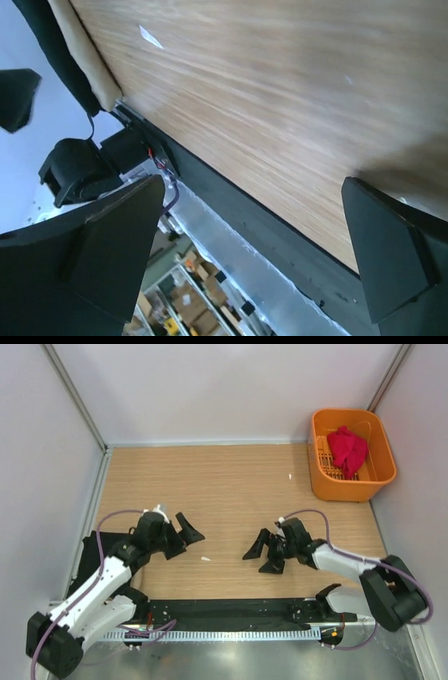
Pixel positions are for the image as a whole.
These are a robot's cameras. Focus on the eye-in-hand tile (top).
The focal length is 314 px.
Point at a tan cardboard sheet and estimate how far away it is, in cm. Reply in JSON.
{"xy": [73, 39], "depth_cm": 41.4}
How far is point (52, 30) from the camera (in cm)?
41.8
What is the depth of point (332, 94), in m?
0.128
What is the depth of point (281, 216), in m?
0.258
